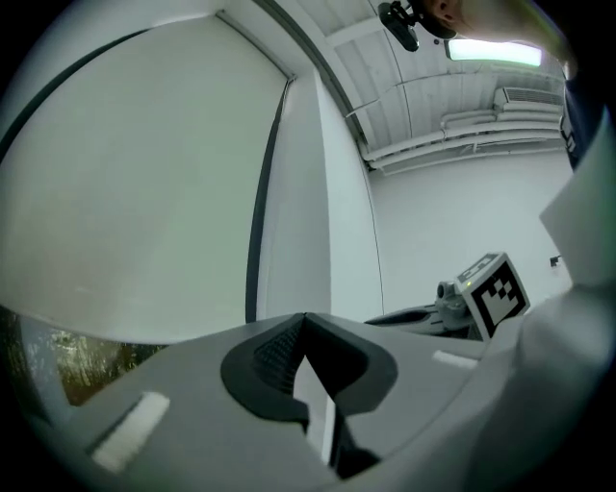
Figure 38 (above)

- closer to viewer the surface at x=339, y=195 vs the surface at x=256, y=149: the surface at x=339, y=195
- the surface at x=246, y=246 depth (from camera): 398 mm
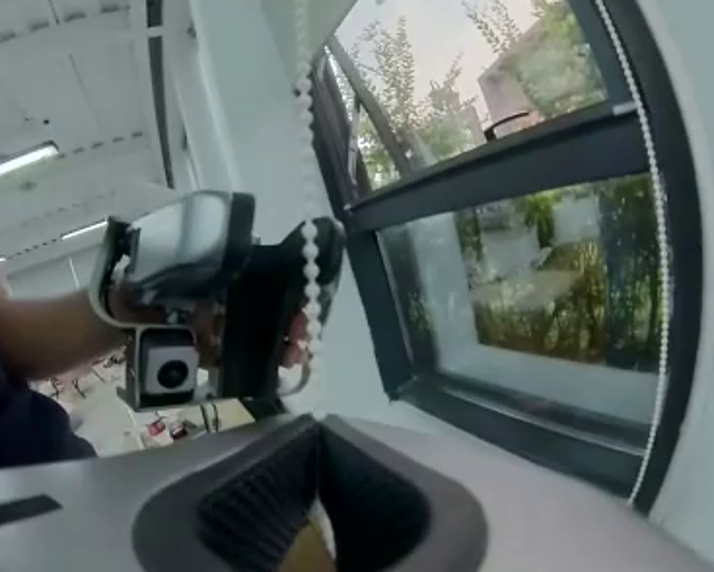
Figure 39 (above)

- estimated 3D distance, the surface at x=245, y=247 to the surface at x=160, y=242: 41 mm
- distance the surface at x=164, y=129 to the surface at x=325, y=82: 2803 mm
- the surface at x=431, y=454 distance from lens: 80 mm
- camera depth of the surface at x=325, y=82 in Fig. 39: 784 mm
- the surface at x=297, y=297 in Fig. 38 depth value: 309 mm
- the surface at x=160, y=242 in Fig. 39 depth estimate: 93 mm
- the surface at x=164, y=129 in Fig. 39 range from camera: 2490 mm
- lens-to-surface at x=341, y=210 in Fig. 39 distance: 840 mm
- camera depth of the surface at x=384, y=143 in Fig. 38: 1604 mm
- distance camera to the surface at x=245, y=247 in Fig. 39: 83 mm
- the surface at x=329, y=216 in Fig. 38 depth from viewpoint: 309 mm
